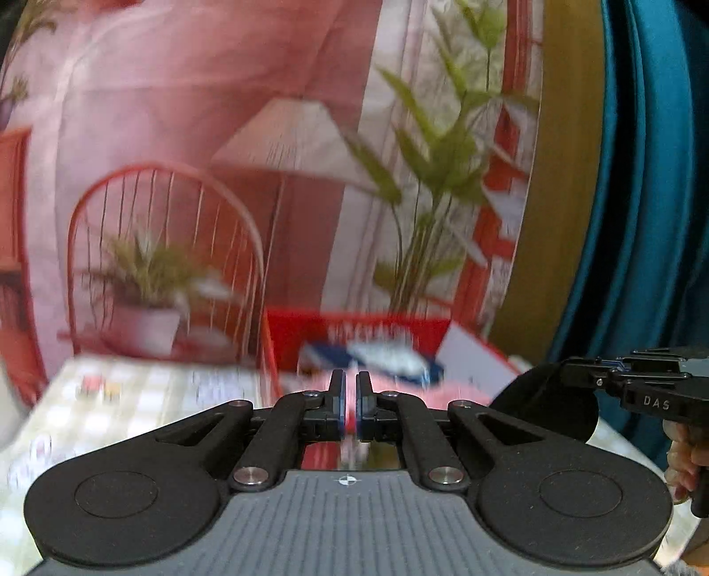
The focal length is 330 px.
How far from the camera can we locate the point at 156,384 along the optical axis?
16.53 inches

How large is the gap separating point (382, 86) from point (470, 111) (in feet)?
0.59

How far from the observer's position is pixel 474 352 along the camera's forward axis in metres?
0.46

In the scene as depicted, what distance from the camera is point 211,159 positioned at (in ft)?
1.56

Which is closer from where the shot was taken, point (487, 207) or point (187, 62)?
point (187, 62)

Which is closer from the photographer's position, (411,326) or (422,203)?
(411,326)

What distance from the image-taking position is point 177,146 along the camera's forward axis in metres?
0.46

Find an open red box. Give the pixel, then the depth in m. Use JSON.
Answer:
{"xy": [284, 355], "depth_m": 0.464}

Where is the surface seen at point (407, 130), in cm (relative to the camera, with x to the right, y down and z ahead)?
(10.4, -29.5, 52.5)

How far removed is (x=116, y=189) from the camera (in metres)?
0.46

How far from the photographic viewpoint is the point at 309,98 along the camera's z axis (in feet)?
1.54

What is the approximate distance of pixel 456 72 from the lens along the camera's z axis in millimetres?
496

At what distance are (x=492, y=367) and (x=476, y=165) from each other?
0.39 m

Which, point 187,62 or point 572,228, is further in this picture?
point 572,228

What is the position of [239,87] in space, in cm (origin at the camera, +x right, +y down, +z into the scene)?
(-17.8, -34.9, 44.6)

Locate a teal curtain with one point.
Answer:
[643, 177]

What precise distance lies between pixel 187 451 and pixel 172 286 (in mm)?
534

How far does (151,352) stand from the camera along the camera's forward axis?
0.54 m

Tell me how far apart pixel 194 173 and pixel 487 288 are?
602 millimetres
